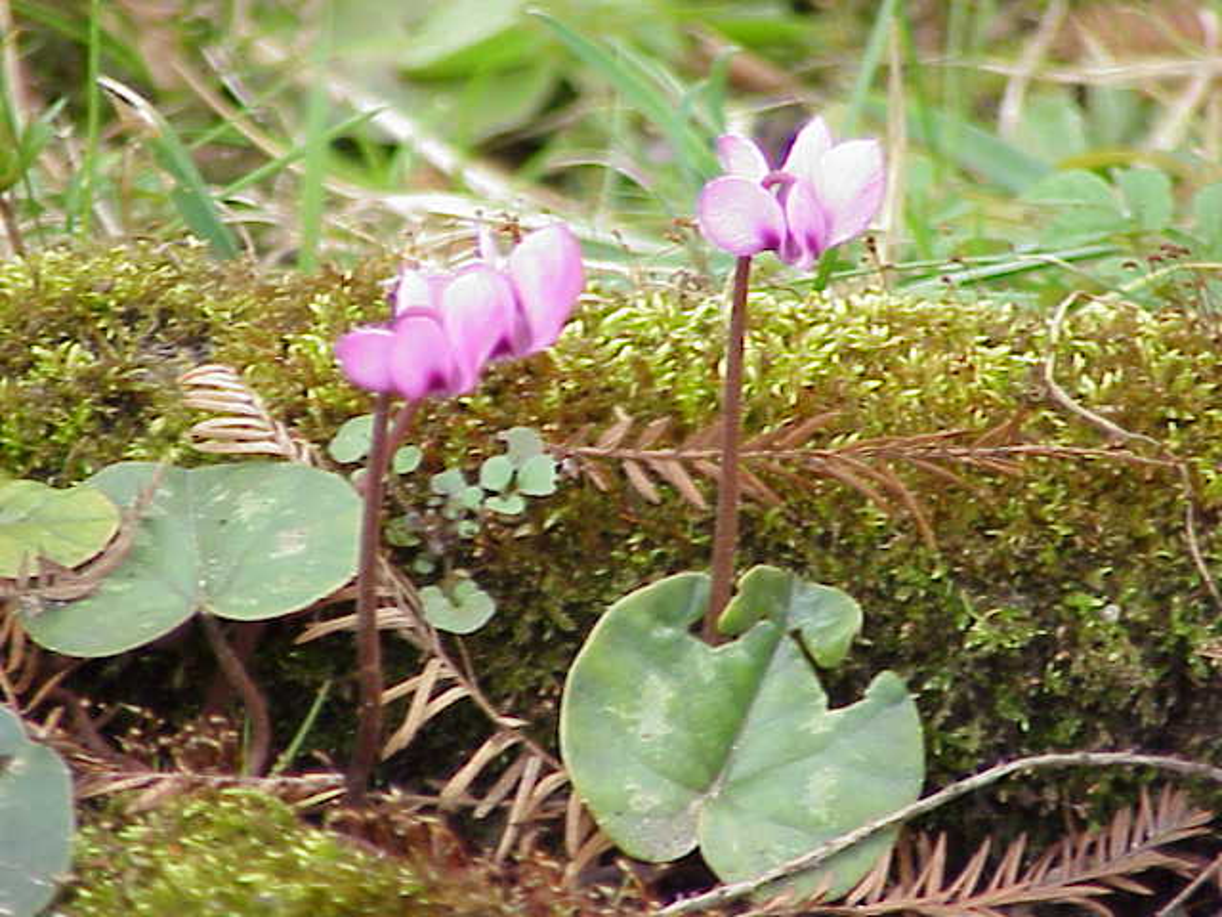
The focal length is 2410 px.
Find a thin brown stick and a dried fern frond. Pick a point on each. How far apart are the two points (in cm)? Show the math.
Thin brown stick: pixel (367, 619), depth ≈ 28.1 cm
Dried fern frond: pixel (808, 459), depth ≈ 30.5 cm
Difference in the image plane ≈ 5.7 cm
Depth difference = 30.5 − 28.1 = 2.4 cm
Total distance = √(difference in the image plane² + depth difference²) = √(5.7² + 2.4²) = 6.2 cm
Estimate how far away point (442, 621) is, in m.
0.302
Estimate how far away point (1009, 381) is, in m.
0.324
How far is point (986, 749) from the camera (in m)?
0.314
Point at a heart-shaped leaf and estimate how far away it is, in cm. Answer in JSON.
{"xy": [736, 732], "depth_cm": 28.8}
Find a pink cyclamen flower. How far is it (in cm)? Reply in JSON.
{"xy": [468, 318], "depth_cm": 26.4}
